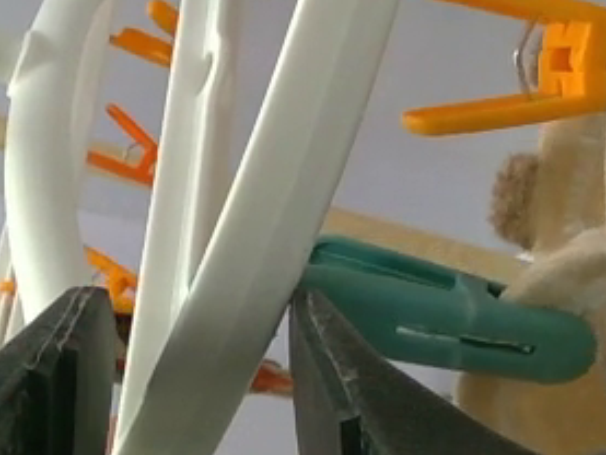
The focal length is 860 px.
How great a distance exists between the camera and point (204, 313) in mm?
140

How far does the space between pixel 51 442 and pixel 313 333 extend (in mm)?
39

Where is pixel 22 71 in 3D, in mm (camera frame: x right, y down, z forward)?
(-87, -49, 260)

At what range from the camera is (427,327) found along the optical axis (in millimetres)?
170

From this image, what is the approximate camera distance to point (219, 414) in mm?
144

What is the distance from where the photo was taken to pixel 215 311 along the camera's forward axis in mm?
140

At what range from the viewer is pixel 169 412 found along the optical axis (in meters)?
0.14

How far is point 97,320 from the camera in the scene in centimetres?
13.3

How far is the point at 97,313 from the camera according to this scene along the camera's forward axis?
0.13 metres

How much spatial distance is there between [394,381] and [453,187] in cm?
77.6

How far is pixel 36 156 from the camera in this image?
247mm

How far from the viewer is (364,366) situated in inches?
4.18

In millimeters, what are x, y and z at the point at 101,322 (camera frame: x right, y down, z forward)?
(-32, 15, 134)

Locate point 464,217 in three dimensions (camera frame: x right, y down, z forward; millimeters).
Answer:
(167, -11, 913)
